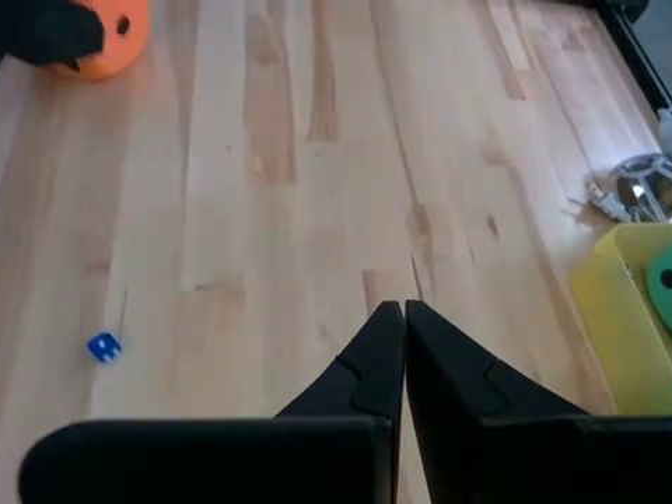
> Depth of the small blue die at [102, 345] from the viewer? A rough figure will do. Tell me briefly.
Close to 0.29 meters.
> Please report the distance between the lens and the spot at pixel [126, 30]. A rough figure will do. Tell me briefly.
Looks like 0.38 meters.
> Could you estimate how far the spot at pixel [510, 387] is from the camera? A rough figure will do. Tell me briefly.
Looks like 0.06 meters.
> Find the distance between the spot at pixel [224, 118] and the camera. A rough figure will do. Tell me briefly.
Around 0.40 meters.
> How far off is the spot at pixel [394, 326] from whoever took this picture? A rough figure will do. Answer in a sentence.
It's 0.09 meters away.
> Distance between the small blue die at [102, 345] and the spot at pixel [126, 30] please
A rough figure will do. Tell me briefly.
Close to 0.26 meters.
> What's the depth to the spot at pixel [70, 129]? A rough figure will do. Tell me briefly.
0.37 meters or so.
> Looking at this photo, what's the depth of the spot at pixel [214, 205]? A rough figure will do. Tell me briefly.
About 0.36 meters from the camera.
